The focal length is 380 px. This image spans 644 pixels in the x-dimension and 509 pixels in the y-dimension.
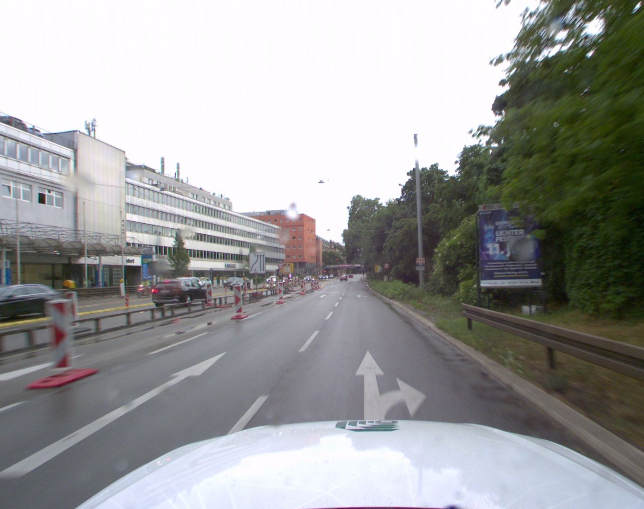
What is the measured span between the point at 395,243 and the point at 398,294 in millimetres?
8836

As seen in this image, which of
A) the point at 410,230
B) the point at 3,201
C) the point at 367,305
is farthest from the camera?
the point at 3,201

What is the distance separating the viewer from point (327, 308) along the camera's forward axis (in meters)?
18.4

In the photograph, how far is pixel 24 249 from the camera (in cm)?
3497

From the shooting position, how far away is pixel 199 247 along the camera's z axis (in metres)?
82.4

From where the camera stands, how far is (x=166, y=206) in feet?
262

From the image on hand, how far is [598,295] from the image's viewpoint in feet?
30.5

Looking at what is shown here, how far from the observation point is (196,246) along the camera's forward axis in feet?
267

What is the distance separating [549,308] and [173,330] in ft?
42.2

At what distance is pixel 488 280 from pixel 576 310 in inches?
100

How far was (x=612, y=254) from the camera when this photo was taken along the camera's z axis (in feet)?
29.2

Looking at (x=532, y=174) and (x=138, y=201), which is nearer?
(x=532, y=174)

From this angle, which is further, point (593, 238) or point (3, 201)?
point (3, 201)

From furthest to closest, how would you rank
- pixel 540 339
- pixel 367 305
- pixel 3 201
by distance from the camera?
pixel 3 201 → pixel 367 305 → pixel 540 339

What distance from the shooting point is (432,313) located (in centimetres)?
1409

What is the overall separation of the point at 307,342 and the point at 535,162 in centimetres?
584

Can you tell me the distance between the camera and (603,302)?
9.04 m

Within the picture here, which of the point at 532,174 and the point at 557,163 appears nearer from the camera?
the point at 557,163

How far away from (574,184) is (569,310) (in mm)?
5929

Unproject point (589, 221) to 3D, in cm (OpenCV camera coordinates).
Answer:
(728, -89, 968)

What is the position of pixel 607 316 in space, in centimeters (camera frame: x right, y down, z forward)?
(732, 158, 895)

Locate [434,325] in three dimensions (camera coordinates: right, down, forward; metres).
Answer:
(3.33, 2.05, 10.72)

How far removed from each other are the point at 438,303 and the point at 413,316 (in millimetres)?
4511
